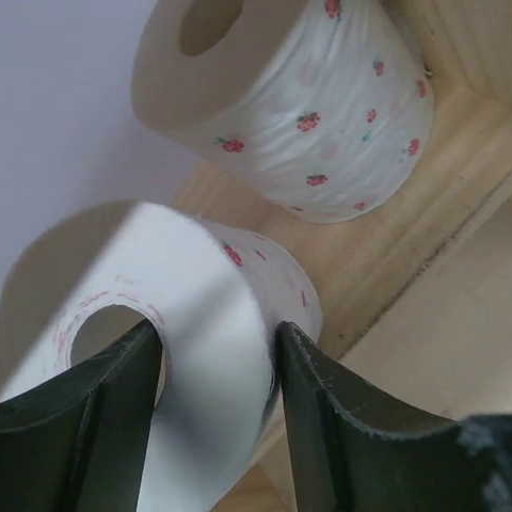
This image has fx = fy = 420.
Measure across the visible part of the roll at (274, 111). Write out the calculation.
Physical span ≈ 14.6 cm
Opposite edges: (134, 111), (432, 111)
Span in the image = 432 - 134 = 298 px
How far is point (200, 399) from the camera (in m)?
0.13
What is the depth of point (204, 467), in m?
0.13
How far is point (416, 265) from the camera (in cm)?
20.4
